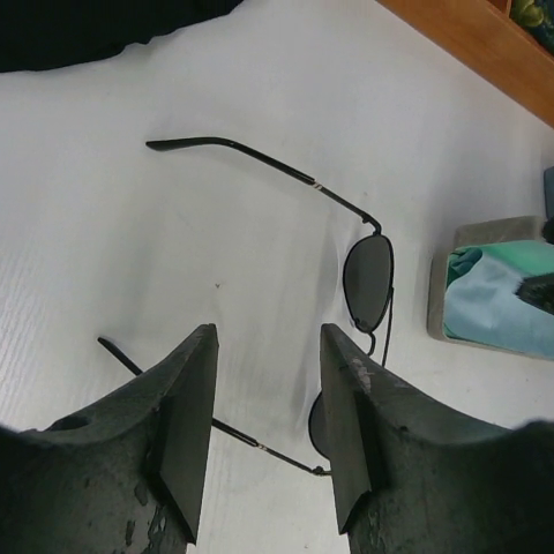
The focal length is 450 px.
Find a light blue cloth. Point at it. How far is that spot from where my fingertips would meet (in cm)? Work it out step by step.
Where the fingertips would meet: at (266, 334), depth ≈ 14.9 cm
Light blue cloth: at (483, 308), depth ≈ 34.8 cm
Forward = object depth - fingertip depth = 34.8 - 14.9 = 19.9 cm
Right of the fingertips ≈ 16.5 cm
Down from the fingertips ≈ 0.6 cm
Distance = √(forward² + right² + down²) = √(19.9² + 16.5² + 0.6²) = 25.9 cm
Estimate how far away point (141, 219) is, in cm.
25.1
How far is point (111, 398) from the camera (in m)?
0.087
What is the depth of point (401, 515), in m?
0.060
